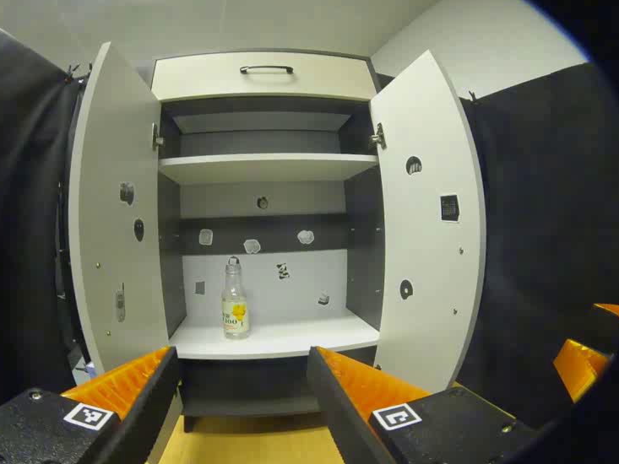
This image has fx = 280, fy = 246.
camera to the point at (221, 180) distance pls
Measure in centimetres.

Its depth is about 68.5 cm.

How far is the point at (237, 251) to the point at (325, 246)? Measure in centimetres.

I'd say 25.5 cm.

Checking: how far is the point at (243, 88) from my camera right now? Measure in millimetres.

Estimated at 466 mm.

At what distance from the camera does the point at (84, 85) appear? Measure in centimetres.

That's 60.3 cm.

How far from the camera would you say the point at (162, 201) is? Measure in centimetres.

Roughly 53.9 cm from the viewpoint.

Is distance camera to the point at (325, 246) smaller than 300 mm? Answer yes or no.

No.

